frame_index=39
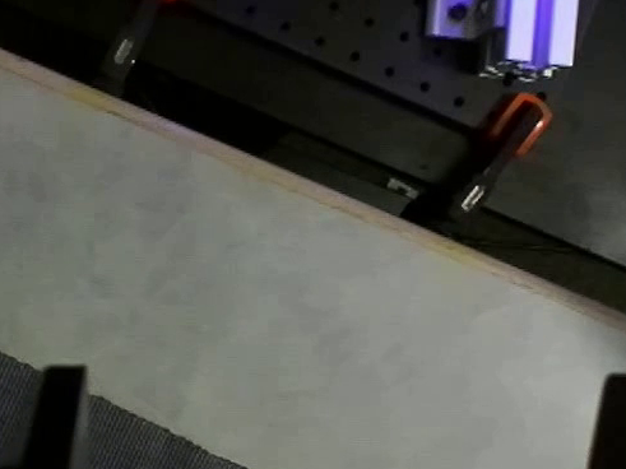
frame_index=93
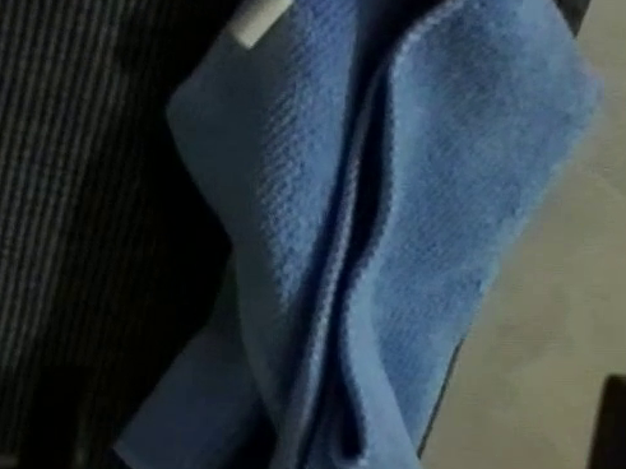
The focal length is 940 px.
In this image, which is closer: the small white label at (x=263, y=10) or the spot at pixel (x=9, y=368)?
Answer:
The small white label at (x=263, y=10).
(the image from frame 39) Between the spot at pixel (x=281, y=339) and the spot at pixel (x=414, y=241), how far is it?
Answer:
Approximately 10.9 centimetres.
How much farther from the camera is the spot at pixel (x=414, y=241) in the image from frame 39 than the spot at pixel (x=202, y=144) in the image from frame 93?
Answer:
42.7 centimetres.
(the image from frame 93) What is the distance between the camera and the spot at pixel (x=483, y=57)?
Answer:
Approximately 20.9 centimetres.
